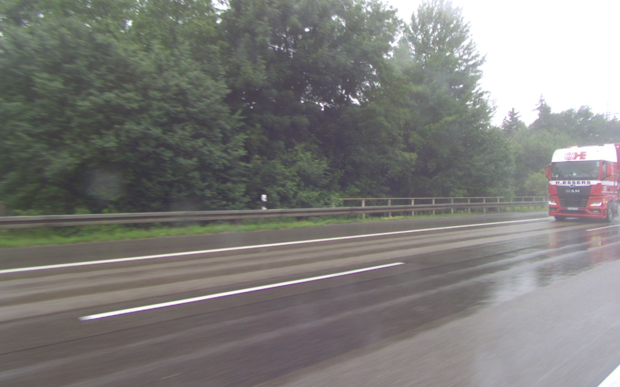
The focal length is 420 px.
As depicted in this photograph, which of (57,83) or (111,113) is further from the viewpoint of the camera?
(111,113)

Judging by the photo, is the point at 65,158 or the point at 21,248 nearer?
the point at 21,248

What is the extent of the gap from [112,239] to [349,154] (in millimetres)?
16509

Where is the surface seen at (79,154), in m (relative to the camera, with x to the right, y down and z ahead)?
(-7.73, -1.25, 14.03)

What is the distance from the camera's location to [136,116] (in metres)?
15.1

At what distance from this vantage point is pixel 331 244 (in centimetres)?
1112

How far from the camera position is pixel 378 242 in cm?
1160

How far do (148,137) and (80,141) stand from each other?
2.70 m

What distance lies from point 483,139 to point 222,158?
2281 cm

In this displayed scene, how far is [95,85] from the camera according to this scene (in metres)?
13.6

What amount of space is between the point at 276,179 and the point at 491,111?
86.4 feet

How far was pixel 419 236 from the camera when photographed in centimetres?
1335

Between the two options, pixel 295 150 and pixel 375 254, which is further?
pixel 295 150

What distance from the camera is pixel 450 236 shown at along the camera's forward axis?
1334 centimetres

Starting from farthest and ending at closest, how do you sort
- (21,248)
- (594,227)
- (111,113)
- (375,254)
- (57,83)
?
(594,227)
(111,113)
(57,83)
(21,248)
(375,254)

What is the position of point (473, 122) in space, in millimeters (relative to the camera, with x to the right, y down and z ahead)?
(14909, -6189, 38033)

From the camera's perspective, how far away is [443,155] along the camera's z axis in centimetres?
3347

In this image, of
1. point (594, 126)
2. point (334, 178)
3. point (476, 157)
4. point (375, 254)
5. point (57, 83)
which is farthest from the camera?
point (594, 126)

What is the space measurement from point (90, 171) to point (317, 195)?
10791 mm

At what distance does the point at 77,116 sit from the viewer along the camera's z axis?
540 inches

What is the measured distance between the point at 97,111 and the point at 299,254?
1054 cm

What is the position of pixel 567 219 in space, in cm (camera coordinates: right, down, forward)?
(1317, 129, 2135)

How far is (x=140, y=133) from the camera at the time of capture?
1490cm
